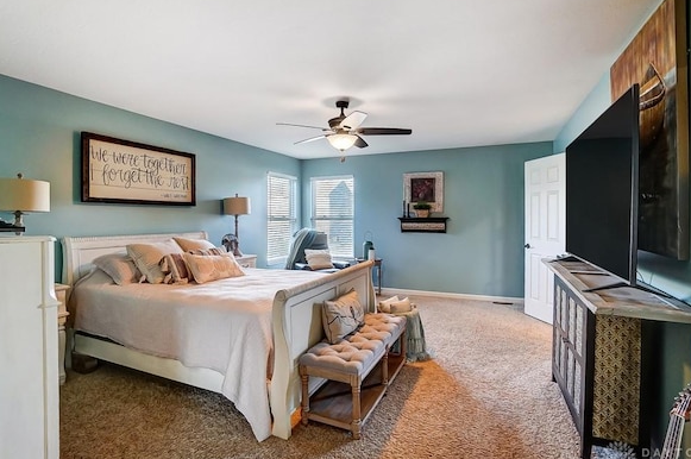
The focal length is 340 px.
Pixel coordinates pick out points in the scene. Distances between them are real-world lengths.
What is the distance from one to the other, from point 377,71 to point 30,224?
3.11 metres

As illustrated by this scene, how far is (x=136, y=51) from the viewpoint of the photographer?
7.56 feet

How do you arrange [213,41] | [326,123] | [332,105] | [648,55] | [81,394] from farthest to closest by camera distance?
1. [326,123]
2. [332,105]
3. [81,394]
4. [213,41]
5. [648,55]

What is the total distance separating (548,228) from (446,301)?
1874 millimetres

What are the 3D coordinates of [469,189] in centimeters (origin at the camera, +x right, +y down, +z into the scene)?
(203, -65, 547)

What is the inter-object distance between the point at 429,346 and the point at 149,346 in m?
2.54

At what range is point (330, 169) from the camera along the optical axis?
6.43m

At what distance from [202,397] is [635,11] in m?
3.72

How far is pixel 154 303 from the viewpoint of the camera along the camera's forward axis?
2619 millimetres

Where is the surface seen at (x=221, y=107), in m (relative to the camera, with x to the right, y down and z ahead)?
(-1.28, -1.27, 3.50)

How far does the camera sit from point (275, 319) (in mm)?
2044

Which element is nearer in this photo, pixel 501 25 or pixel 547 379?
pixel 501 25

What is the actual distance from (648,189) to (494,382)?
1835 mm

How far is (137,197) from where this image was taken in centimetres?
368

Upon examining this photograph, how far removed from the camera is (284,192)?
625cm

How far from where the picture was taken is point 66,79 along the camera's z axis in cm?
278

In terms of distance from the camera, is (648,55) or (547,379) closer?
(648,55)

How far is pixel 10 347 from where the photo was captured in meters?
1.36

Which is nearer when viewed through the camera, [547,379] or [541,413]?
[541,413]

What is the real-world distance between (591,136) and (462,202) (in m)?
3.56

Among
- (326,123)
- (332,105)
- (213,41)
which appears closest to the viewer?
(213,41)

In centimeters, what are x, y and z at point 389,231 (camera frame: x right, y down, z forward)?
(80, 3, 605)

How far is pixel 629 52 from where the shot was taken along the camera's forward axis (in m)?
2.05
